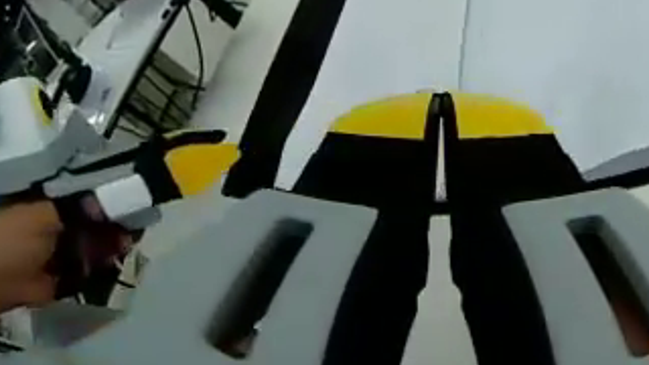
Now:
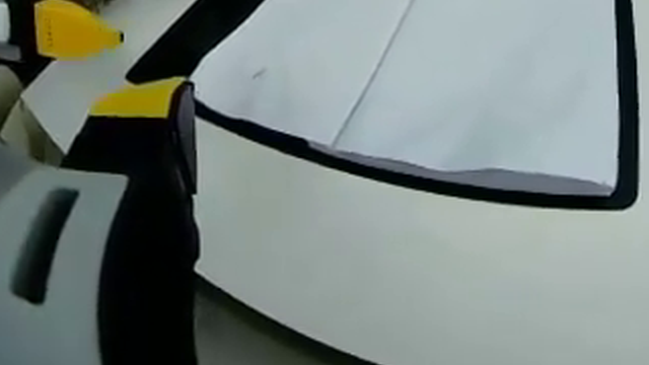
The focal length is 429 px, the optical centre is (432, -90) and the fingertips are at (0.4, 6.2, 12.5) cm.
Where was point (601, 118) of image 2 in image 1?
out of view
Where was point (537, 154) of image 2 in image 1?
out of view
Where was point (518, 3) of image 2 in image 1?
out of view
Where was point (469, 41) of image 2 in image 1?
[548, 7]
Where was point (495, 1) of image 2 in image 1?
out of view
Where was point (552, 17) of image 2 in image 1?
out of view
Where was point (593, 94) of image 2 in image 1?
out of view
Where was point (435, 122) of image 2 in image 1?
[550, 115]
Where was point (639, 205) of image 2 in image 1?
out of view
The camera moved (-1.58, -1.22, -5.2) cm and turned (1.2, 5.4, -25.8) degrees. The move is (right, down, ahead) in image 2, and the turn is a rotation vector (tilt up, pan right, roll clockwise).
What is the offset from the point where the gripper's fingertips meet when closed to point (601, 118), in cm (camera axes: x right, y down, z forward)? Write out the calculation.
In image 1: out of view, so can't triangulate
Depth ~ 24.2 cm
Right of the camera ~ 11.0 cm
Down from the camera ~ 13.7 cm
From the fingertips = (right, down, depth) - fingertips = (11.0, 13.7, 24.2) - (0.4, 6.2, 12.5) = (10.6, 7.5, 11.7) cm
Would the fingertips close on that exact spot? no
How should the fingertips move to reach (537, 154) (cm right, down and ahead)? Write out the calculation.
In image 1: out of view, so can't triangulate
Depth ~ 22.9 cm
Right of the camera ~ 6.5 cm
Down from the camera ~ 15.1 cm
From the fingertips = (right, down, depth) - fingertips = (6.5, 15.1, 22.9) - (0.4, 6.2, 12.5) = (6.1, 8.9, 10.4) cm
Would the fingertips close on that exact spot? no
